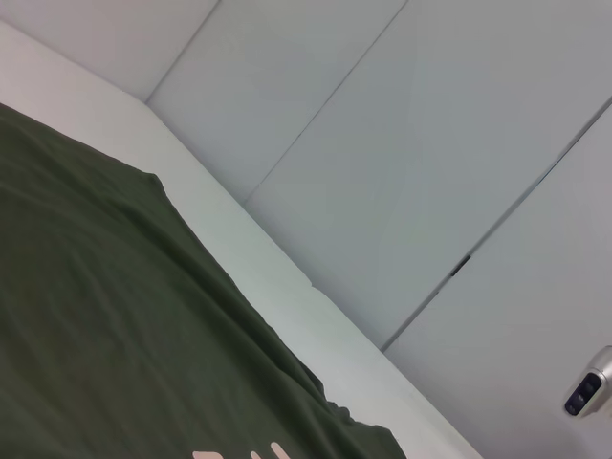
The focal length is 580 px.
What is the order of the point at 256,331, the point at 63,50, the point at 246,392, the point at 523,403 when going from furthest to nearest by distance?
the point at 63,50
the point at 523,403
the point at 256,331
the point at 246,392

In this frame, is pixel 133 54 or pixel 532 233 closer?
pixel 532 233

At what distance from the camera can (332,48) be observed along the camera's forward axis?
1.040 meters

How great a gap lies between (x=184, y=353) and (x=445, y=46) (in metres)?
0.715

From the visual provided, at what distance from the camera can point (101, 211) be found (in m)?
0.563

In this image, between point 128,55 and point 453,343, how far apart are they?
783mm

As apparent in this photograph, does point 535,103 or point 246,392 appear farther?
point 535,103

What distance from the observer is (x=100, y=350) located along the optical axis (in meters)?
0.377

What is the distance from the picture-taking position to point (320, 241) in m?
0.993

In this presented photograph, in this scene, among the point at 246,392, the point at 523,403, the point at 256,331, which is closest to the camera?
the point at 246,392

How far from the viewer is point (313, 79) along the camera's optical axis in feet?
3.441

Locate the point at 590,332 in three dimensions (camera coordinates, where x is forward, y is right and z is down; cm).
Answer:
(79.0, 39.0, 13.3)

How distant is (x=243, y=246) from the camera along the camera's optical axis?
0.839 meters

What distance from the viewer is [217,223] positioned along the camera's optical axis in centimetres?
84.6

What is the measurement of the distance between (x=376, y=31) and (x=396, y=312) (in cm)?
48.2

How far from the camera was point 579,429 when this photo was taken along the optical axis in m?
0.780

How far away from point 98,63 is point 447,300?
29.47 inches

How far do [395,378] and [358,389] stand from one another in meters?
0.168

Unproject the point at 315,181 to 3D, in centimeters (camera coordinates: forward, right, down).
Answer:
(101.8, 2.7, -9.2)

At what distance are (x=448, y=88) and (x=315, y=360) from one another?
1.693 feet

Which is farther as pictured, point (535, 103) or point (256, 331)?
point (535, 103)

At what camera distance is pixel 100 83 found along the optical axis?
106.5cm

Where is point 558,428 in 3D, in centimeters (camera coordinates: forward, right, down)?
(79.1, 34.8, 26.3)
